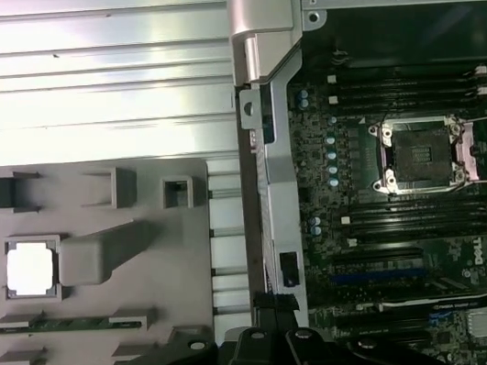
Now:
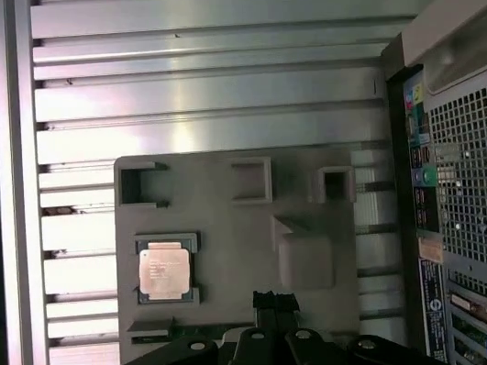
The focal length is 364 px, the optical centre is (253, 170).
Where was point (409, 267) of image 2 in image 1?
[251, 267]
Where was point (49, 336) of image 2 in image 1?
out of view
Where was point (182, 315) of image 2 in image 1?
[51, 309]
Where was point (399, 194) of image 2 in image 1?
[244, 200]
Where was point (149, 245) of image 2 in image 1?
[17, 245]
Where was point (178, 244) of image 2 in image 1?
[43, 245]
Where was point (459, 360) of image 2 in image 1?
hidden
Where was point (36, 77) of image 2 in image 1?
out of view
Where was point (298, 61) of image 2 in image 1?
[161, 79]
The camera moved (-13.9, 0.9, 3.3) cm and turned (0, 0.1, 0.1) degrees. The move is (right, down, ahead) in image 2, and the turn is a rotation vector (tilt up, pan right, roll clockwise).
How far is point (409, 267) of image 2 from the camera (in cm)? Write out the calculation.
Match in image 1: (251, 267)
Lens distortion: small
Corrected for the turn = (251, 267) rotated by (0, -0.1, -0.1) degrees = (251, 267)
Parallax in x = 251 - 409 = -158 px
Pixels from centre = 251 - 253 = -2 px
Depth = (focal length × move right - pixels from centre × move ahead) / parallax = (364 × (-13.9) - (-2) × 3.3) / (-158) = (-5059.6 - (-6.6)) / (-158) = -5053 / (-158) = 32.0 cm
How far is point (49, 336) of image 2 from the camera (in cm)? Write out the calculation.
Match in image 1: out of view, so can't triangulate
Depth by eye ≈ 32.8 cm
